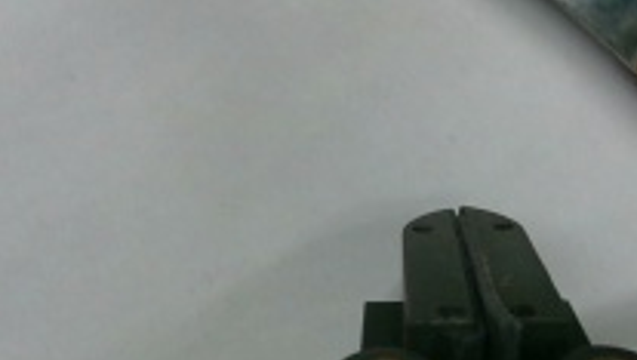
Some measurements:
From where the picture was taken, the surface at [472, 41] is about 11.9 cm away.
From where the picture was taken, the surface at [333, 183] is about 11.8 cm away.
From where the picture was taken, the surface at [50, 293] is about 12.1 cm away.
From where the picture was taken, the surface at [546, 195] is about 11.1 cm away.
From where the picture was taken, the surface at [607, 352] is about 6.6 cm away.
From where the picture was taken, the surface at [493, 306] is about 7.4 cm away.
